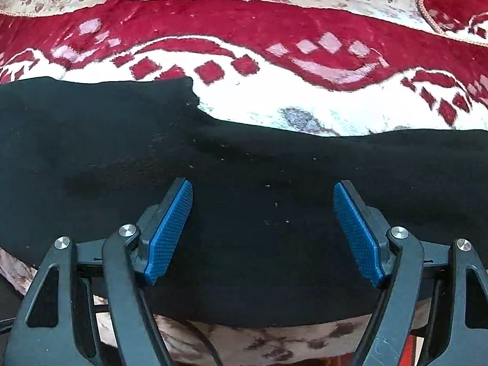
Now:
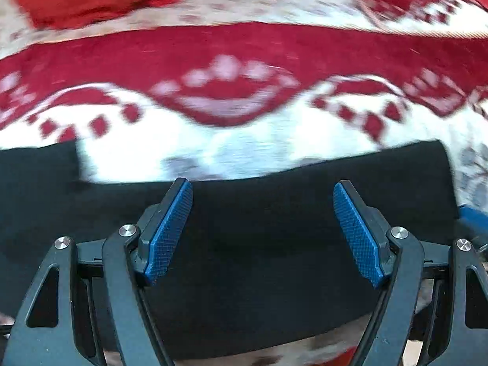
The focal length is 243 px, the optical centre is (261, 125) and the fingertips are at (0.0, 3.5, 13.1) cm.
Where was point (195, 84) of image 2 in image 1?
[304, 50]
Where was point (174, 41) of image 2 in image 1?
[277, 13]
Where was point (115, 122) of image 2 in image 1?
[228, 70]
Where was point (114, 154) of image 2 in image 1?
[228, 98]
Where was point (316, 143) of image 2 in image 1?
[408, 116]
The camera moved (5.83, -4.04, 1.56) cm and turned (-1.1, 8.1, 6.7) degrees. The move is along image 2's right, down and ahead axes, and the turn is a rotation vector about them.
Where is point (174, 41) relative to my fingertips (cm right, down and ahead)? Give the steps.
Match in image 1: (277, 13)
Lens distortion: too large to triangulate
Depth by eye ≈ 22.9 cm
Right of the camera ≈ -8.9 cm
Down from the camera ≈ -8.7 cm
From the fingertips = (right, down, depth) − fingertips = (-8.9, -8.7, 22.9) − (0.0, 3.5, 13.1) = (-8.9, -12.2, 9.8) cm
Between the fingers? no
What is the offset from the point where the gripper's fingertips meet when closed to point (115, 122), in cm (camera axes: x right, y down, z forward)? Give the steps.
Match in image 1: (228, 70)
Lens distortion: too large to triangulate
Depth by eye ≈ 17.1 cm
Right of the camera ≈ -11.7 cm
Down from the camera ≈ -0.3 cm
From the fingertips = (right, down, depth) − fingertips = (-11.7, -0.3, 17.1) − (0.0, 3.5, 13.1) = (-11.7, -3.8, 4.0) cm
Between the fingers? no
